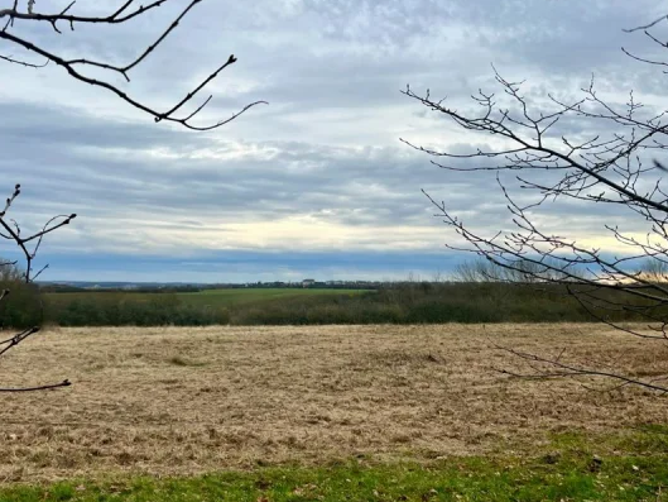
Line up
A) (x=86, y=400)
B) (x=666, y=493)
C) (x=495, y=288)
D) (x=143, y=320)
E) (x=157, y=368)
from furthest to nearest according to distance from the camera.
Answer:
(x=143, y=320) → (x=157, y=368) → (x=86, y=400) → (x=666, y=493) → (x=495, y=288)

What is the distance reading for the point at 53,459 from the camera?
397 inches

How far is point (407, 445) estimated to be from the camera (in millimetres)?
11393

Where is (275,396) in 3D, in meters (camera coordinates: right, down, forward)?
(-1.34, 3.34, 16.77)

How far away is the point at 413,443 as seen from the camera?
1164cm

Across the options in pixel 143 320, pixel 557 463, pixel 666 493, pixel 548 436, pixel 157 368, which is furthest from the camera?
pixel 143 320

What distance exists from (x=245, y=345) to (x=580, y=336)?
12852mm

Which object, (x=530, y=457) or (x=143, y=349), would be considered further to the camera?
(x=143, y=349)

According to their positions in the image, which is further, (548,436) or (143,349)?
(143,349)

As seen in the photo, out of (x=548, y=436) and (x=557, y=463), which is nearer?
(x=557, y=463)

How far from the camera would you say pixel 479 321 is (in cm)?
4019

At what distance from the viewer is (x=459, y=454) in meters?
10.6

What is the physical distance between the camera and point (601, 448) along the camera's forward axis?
1066cm

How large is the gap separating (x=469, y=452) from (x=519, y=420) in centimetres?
307

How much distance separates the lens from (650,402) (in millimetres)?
15161

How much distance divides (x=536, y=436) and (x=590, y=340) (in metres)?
16.6

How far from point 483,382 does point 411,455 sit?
8742 mm

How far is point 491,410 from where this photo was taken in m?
14.8

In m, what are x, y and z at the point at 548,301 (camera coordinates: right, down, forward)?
(0.95, 0.23, 3.34)

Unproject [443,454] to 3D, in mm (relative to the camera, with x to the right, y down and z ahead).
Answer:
(1580, 2941, 10664)

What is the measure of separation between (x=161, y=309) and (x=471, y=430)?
113ft

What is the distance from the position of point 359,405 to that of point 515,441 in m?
4.94

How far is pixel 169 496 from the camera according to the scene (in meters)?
7.73
